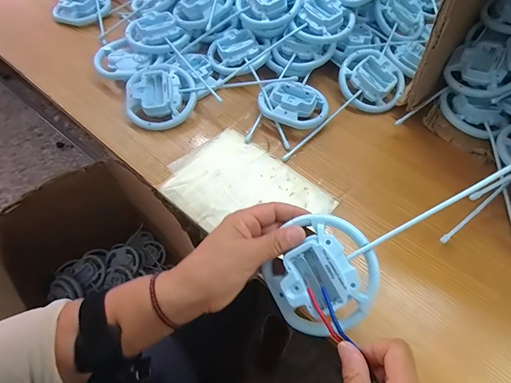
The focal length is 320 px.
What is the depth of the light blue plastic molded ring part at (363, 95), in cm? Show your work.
Edge pixels: (355, 51), (284, 161)
True span ≈ 19.6 cm
Apparent span = √((355 − 284)² + (161 − 51)²) = 131 px
Depth = focal length × true span / apparent span = 320 × 19.6 / 131 = 47.9 cm
